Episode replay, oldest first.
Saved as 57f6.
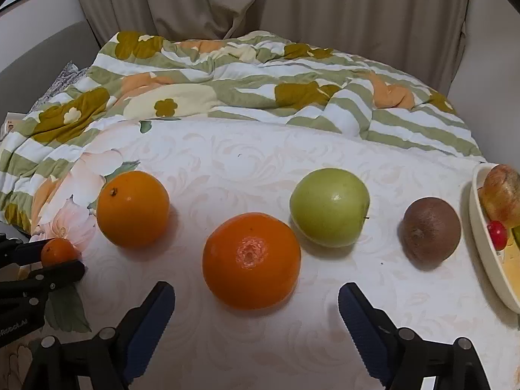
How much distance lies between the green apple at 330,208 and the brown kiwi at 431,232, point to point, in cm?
roughly 8.4 cm
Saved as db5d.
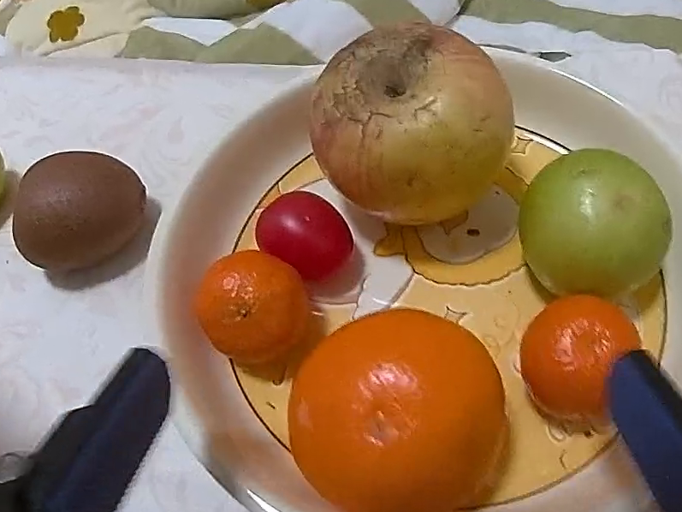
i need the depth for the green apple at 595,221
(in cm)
roughly 14.9 cm
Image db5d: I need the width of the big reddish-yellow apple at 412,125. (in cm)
roughly 7.0 cm
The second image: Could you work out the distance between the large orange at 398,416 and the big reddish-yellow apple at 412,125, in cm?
roughly 8.4 cm
